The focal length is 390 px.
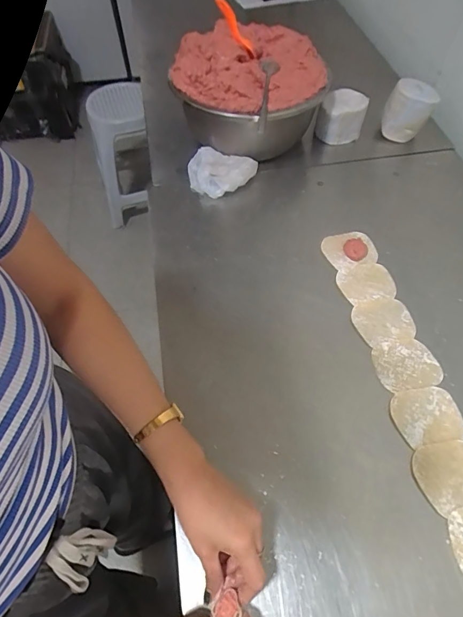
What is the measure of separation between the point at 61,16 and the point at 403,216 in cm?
239.3

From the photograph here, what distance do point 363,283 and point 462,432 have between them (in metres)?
0.240

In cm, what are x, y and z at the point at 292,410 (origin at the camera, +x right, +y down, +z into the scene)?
(7.7, 12.9, 49.2)

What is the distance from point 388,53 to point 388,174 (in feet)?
1.998

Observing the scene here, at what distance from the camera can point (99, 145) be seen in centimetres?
153.8

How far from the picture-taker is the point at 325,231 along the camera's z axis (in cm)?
66.2

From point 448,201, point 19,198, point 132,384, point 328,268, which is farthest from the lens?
point 448,201

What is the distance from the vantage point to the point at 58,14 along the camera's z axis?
2129mm

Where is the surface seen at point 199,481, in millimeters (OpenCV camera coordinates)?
(-31, 165, 371)

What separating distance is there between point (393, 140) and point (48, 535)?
853mm

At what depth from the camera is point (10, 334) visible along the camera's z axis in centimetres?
22.1

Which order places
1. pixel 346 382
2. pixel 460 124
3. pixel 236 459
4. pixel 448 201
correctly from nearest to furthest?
1. pixel 236 459
2. pixel 346 382
3. pixel 448 201
4. pixel 460 124

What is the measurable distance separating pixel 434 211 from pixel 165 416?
58.3 cm

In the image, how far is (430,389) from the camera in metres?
0.502

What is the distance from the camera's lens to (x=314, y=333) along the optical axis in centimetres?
55.8

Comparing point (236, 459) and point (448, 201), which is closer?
point (236, 459)

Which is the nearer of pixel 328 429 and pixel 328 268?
pixel 328 429

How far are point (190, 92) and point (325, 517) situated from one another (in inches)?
26.62

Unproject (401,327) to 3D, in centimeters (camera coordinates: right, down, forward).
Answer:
(24.1, 2.7, 55.3)

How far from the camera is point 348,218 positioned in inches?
26.64

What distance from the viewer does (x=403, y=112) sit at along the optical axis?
72.9 centimetres

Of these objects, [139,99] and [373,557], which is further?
[139,99]

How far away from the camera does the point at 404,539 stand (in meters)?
0.414
